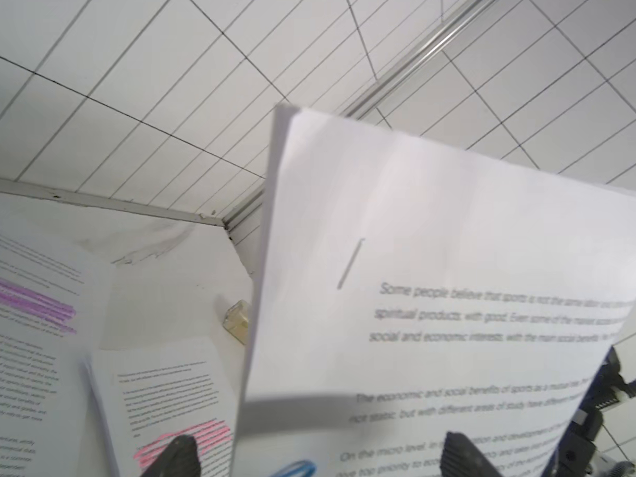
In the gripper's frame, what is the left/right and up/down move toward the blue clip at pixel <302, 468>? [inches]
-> Left by 0.1 in, down by 0.4 in.
